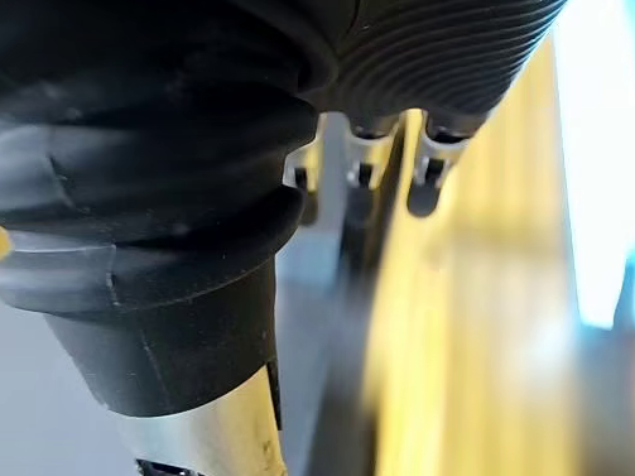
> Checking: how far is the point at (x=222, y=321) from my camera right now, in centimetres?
Looks like 7.8 cm.
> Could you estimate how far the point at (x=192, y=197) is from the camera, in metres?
Maybe 0.060 m.
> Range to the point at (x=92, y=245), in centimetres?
The depth is 6.2 cm.
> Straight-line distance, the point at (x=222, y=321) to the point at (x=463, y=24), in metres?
Around 0.078 m.
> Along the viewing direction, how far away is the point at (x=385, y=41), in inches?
Looks like 3.3 in.
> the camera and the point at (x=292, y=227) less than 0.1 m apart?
Yep
